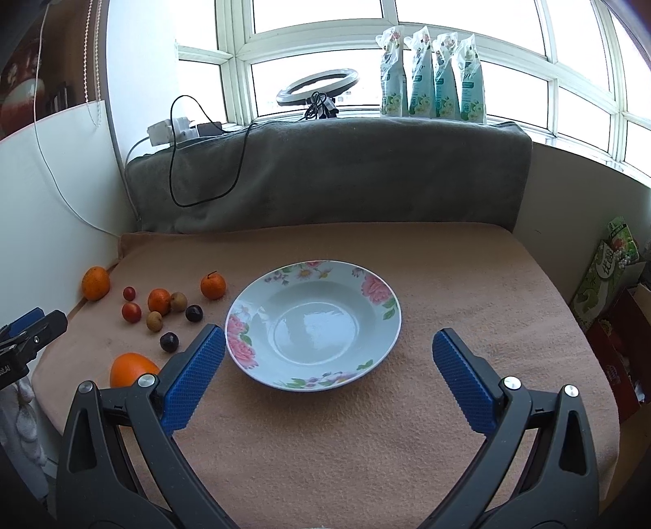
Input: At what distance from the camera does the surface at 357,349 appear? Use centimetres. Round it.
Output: 23cm
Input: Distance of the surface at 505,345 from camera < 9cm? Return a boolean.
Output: false
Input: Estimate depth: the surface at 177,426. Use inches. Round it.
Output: 2in
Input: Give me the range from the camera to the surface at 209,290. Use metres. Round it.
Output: 0.31m
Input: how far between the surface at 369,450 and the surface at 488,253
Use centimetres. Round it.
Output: 33cm
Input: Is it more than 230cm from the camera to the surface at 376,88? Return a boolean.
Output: false
